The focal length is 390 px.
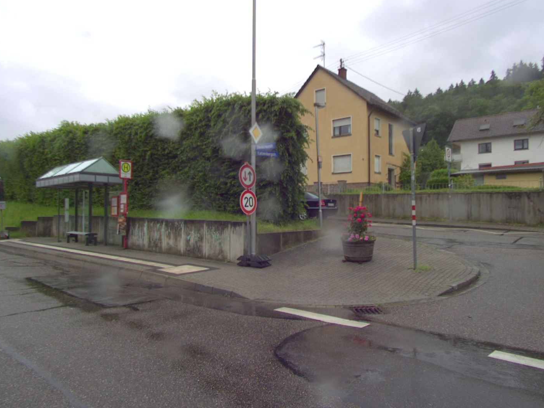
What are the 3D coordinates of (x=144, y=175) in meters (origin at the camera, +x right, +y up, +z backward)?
(-5.57, 1.18, -16.76)

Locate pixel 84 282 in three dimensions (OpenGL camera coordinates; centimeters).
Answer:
(-937, -379, -1914)

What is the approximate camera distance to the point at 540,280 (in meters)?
6.92

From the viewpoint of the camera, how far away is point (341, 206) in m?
20.3

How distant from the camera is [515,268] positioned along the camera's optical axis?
7.79m

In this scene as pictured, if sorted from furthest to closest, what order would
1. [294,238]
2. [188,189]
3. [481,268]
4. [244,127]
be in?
1. [188,189]
2. [244,127]
3. [294,238]
4. [481,268]

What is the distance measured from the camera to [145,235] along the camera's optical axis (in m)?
12.6

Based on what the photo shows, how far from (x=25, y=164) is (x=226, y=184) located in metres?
17.0

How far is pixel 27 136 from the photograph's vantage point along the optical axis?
23114mm

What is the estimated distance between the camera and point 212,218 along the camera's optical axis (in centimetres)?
1166

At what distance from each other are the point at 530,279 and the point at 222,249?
6741mm

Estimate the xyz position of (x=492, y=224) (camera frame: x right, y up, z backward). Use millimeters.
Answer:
(8685, -773, -15354)

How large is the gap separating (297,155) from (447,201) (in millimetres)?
8658

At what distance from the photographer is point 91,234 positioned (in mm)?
14922

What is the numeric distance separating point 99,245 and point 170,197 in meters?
3.33

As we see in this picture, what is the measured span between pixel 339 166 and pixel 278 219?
1874cm

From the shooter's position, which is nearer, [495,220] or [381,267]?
[381,267]

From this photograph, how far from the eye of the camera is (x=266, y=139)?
37.5 feet

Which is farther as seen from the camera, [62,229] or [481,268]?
[62,229]

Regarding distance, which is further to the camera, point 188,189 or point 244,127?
point 188,189

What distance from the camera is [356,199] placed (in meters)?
19.7

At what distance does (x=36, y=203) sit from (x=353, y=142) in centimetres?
2160

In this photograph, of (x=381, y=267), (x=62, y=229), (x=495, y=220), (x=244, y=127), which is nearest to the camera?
(x=381, y=267)
